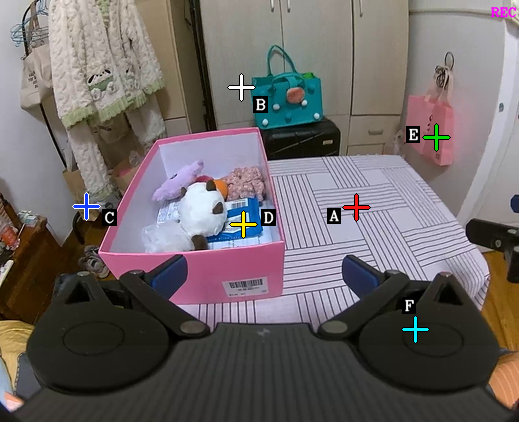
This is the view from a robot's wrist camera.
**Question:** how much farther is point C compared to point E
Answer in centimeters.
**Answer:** I'd say 31.6cm.

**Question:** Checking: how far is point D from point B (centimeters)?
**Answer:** Approximately 88.6cm.

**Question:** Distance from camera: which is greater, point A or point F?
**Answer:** Point A is further.

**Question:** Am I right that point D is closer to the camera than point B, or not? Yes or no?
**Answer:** Yes.

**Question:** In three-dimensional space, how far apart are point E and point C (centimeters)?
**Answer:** 184.6cm

